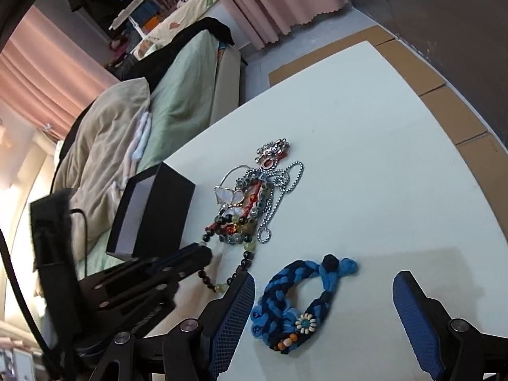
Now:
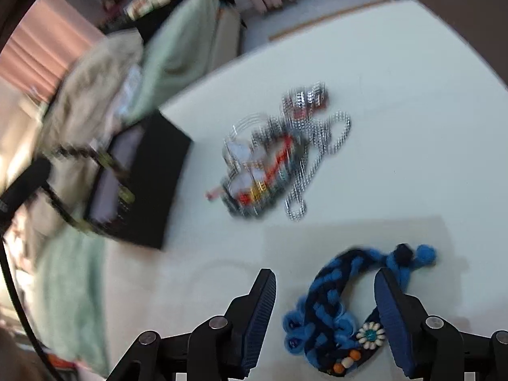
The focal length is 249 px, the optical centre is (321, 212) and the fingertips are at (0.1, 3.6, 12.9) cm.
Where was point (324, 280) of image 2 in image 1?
[274, 283]
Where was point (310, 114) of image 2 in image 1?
[276, 162]
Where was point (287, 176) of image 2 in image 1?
[258, 212]
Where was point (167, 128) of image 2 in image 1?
[172, 176]
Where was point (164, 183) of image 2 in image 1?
[173, 219]
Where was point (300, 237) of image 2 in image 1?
[266, 256]
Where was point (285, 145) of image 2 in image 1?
[257, 189]
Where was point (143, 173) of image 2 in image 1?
[154, 213]
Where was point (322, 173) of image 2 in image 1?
[282, 207]
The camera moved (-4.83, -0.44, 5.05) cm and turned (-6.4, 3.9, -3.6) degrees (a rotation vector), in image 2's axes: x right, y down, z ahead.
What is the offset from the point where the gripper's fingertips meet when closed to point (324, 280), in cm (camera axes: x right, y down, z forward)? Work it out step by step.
Match in image 1: (274, 283)
Lens distortion: small
With the camera's turn undone = (274, 283) rotated by (6.4, -3.9, 3.6) degrees = (254, 251)
Disparity in x = 254 - 324 = -70 px
Pixels from centre = 254 - 321 = -67 px
Depth = (focal length * move right - pixels from centre * move ahead) / disparity = (249 * (-4.83) - (-67) * 5.05) / (-70) = (-1202.67 - (-338.35)) / (-70) = -864.32 / (-70) = 12.3 cm
Right of the camera = (x - centre x) * depth / focal length = (324 - 321) * 12.3 / 249 = 0.1 cm
Down from the camera = (y - centre y) * depth / focal length = (280 - 212) * 12.3 / 249 = 3.4 cm
From the fingertips = (right, down, depth) - fingertips = (0.1, 3.4, 12.3) - (0.1, 3.6, 12.9) = (0.0, -0.2, -0.6) cm
Between the fingers? yes
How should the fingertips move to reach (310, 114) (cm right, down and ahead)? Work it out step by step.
Match in image 1: (276, 162)
Lens distortion: small
With the camera's turn undone = (276, 162) rotated by (6.4, -3.9, 3.6) degrees = (261, 128)
Disparity in x = 261 - 310 = -49 px
Pixels from centre = 261 - 321 = -60 px
Depth = (focal length * move right - pixels from centre * move ahead) / disparity = (249 * (-4.83) - (-60) * 5.05) / (-49) = (-1202.67 - (-303)) / (-49) = -899.67 / (-49) = 18.4 cm
Right of the camera: about -0.8 cm
Down from the camera: about -7.6 cm
From the fingertips = (right, down, depth) - fingertips = (-0.8, -7.6, 18.4) - (0.1, 3.6, 12.9) = (-0.9, -11.2, 5.5) cm
Between the fingers? no
